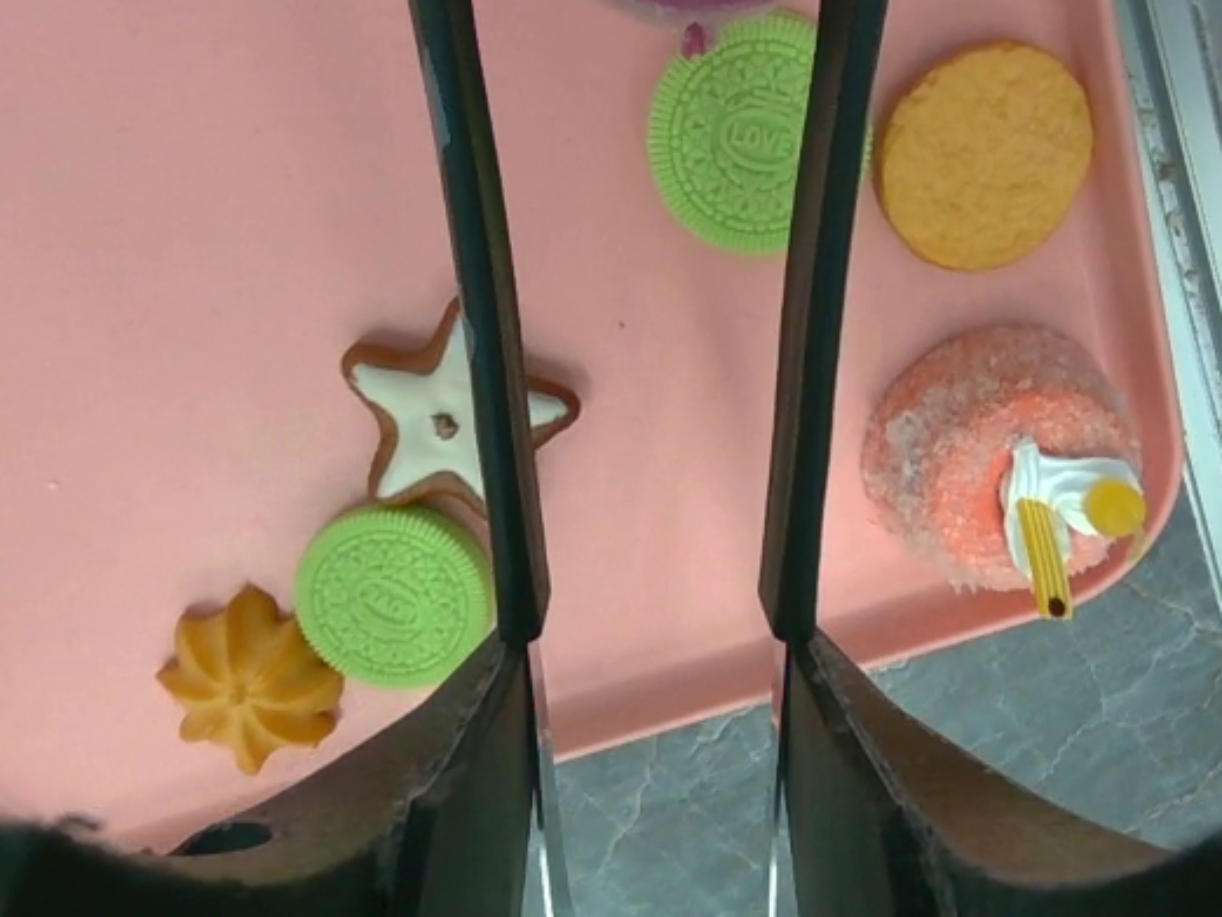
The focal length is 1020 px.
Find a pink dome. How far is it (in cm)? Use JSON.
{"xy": [962, 446], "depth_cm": 19.7}
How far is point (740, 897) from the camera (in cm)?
27.1
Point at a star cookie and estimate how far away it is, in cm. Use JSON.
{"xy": [397, 413], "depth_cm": 21.2}
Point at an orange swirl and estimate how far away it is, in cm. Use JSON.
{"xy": [247, 681], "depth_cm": 23.1}
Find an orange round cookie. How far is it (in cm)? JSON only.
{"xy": [983, 155], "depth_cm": 19.8}
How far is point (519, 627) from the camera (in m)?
0.13
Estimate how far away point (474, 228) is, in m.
0.12
